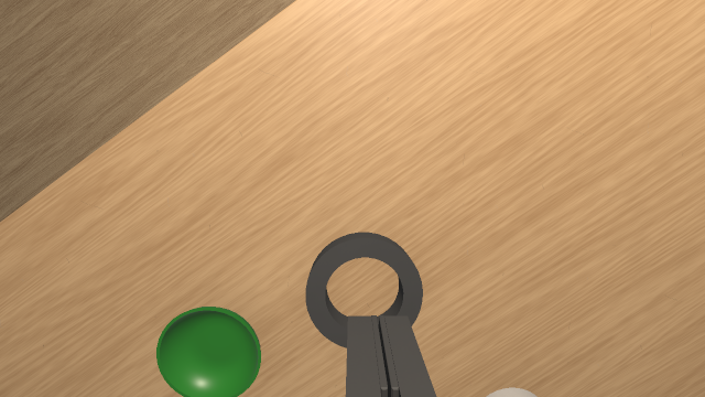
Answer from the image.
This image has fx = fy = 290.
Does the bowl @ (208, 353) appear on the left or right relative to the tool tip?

left

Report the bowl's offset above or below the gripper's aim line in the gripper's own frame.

down: 13.1 cm

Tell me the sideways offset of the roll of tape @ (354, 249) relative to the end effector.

left: 0.8 cm

